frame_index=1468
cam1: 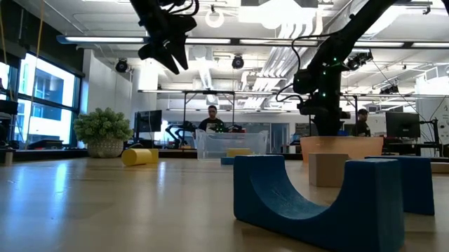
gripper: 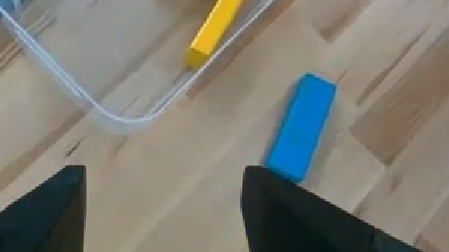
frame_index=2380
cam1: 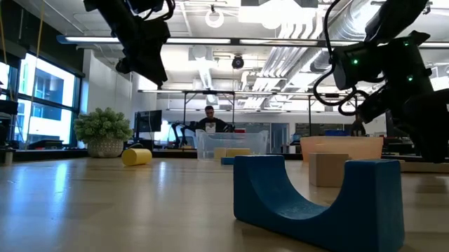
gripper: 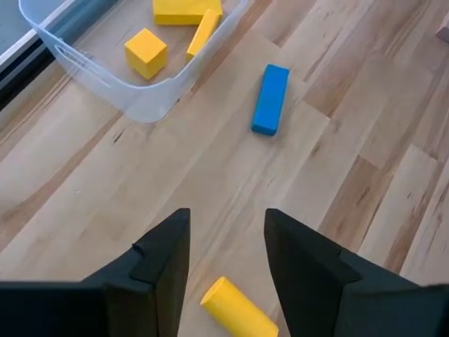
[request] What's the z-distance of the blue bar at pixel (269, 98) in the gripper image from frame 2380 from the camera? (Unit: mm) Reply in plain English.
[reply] The blue bar at pixel (269, 98) in the gripper image from frame 2380 sits 315 millimetres from the camera.
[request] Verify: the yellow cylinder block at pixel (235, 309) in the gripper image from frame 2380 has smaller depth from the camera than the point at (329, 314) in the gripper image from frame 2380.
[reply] No.
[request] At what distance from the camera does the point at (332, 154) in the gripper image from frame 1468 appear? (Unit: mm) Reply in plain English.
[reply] The distance between the lens and the point at (332, 154) in the gripper image from frame 1468 is 375 millimetres.
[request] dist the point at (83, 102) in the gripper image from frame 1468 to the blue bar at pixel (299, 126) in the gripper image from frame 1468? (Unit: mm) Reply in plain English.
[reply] Measured point to point, the point at (83, 102) in the gripper image from frame 1468 and the blue bar at pixel (299, 126) in the gripper image from frame 1468 are 153 millimetres apart.
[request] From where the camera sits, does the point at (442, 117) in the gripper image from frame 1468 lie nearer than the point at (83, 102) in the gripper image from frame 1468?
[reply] No.
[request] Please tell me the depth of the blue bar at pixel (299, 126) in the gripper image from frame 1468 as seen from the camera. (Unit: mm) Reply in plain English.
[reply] Looking through the camera, the blue bar at pixel (299, 126) in the gripper image from frame 1468 is about 357 millimetres away.
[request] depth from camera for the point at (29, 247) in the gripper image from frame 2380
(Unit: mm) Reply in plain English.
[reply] Looking through the camera, the point at (29, 247) in the gripper image from frame 2380 is about 247 millimetres away.
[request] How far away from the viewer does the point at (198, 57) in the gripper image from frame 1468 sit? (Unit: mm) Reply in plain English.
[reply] The distance between the lens and the point at (198, 57) in the gripper image from frame 1468 is 340 millimetres.
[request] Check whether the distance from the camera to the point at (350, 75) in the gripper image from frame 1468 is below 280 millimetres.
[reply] No.
